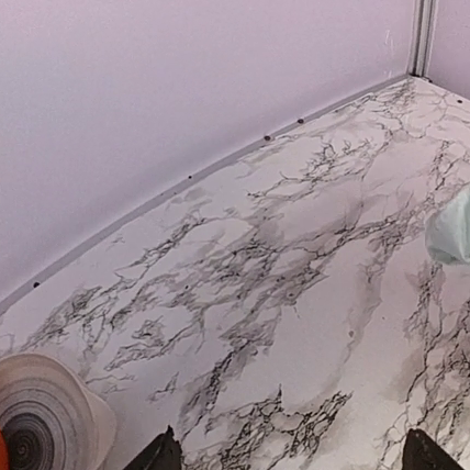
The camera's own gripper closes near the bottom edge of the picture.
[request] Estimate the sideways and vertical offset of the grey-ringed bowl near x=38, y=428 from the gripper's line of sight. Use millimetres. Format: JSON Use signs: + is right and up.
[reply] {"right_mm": -224, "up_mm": -158}
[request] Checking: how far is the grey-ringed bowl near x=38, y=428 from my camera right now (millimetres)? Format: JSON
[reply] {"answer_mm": 258}
